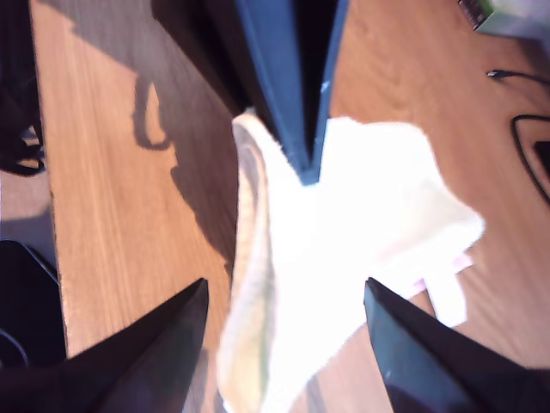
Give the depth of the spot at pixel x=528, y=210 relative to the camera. 0.363 metres.
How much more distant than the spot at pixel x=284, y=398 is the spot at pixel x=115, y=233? 0.081 metres.
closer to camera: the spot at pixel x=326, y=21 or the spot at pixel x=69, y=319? The spot at pixel x=326, y=21.
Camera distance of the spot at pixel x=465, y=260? 0.298 metres.
